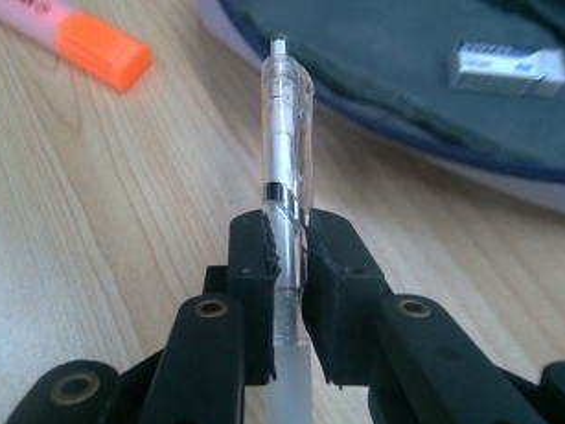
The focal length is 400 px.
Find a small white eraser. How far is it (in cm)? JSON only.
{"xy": [508, 70], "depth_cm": 16.3}
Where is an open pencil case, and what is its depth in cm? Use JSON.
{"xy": [451, 102], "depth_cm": 16.8}
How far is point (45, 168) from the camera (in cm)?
17.4
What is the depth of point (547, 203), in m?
0.139
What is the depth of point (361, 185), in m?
0.167
